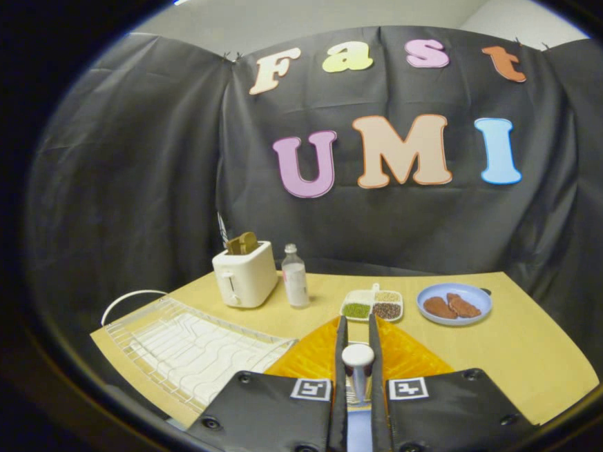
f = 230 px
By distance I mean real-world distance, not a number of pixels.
- Say how far the point at <475, 152> is from the point at <400, 97>.
- 0.390 metres.
- Point to the white divided tray.
- <372, 305>
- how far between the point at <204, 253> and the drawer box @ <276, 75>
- This photo doesn't show any drawer box.
- From where this photo was taken, how far away is the point at <239, 344>?
- 0.423 metres.
